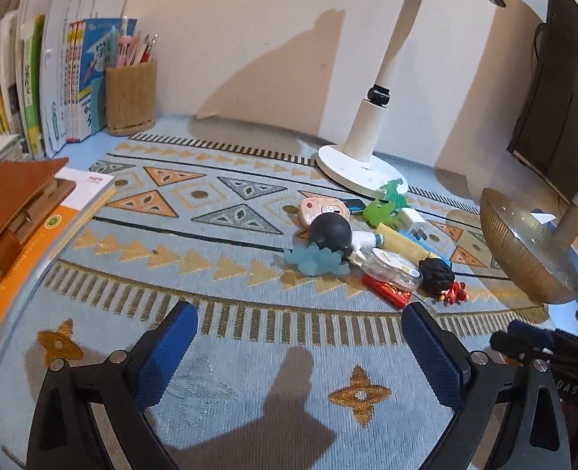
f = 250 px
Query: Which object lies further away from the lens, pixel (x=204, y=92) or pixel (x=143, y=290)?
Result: Pixel (x=204, y=92).
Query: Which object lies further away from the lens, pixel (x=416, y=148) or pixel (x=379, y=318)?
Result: Pixel (x=416, y=148).
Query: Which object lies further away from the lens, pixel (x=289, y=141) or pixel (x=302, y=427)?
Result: Pixel (x=289, y=141).
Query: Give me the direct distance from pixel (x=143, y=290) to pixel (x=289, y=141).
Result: 35.6 centimeters.
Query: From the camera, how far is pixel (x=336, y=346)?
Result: 15.9 centimeters.
